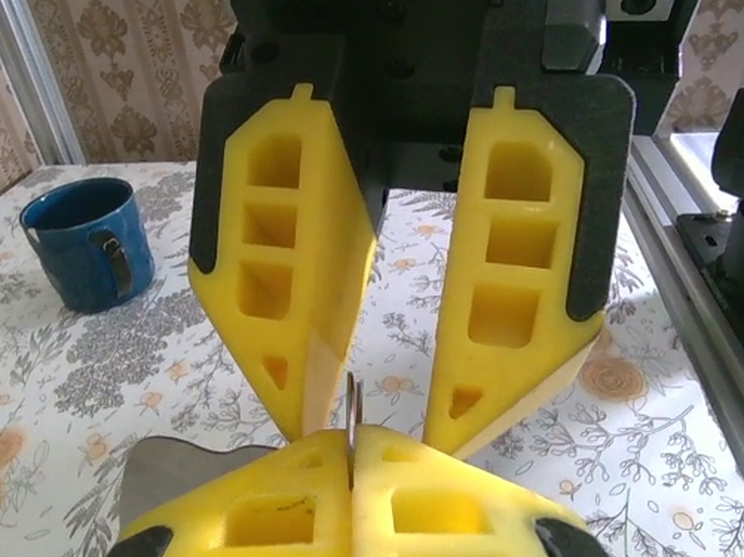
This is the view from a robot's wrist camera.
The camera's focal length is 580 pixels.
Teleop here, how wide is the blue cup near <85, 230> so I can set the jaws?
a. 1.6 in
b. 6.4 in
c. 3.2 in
c
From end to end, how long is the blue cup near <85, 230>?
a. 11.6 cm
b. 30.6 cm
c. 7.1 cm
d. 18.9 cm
a
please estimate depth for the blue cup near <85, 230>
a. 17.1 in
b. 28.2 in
a
